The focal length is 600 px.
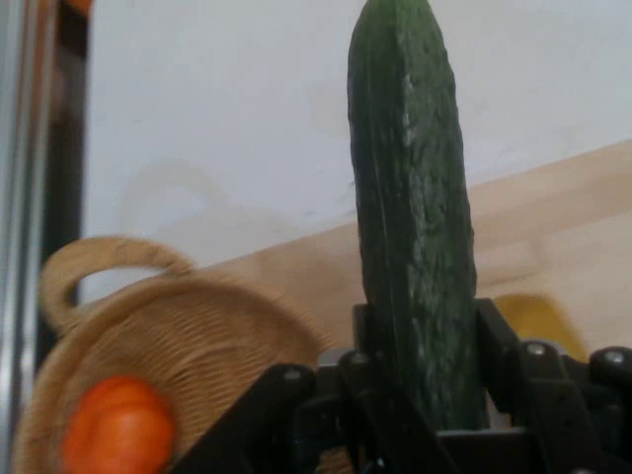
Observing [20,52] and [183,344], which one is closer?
[183,344]

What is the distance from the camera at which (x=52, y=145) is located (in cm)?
54.3

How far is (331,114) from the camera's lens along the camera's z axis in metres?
0.461

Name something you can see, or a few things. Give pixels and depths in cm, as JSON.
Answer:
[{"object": "basket", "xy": [198, 337], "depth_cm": 42.9}, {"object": "red-orange tomato", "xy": [119, 430], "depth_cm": 39.9}, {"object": "wooden cutting board", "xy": [553, 238], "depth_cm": 38.3}, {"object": "cucumber", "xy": [410, 248], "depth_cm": 15.3}]

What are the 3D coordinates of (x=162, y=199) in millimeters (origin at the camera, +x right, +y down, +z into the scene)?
(-127, -30, 494)

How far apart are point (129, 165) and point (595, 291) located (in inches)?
14.70

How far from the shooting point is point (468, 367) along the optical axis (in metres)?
0.150

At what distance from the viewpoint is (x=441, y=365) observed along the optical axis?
0.147 metres

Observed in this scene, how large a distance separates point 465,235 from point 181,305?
30.2 cm

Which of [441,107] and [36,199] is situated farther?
[36,199]

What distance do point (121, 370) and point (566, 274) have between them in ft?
1.040

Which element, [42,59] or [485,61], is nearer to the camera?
[485,61]

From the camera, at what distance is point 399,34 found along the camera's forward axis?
161 mm

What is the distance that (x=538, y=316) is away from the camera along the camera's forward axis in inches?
13.01

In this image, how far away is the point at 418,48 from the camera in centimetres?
16.2

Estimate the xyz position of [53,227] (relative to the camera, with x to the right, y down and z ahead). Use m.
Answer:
(-0.227, -0.007, 0.521)

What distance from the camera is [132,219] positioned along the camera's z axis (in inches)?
19.64

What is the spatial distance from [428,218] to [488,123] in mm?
288
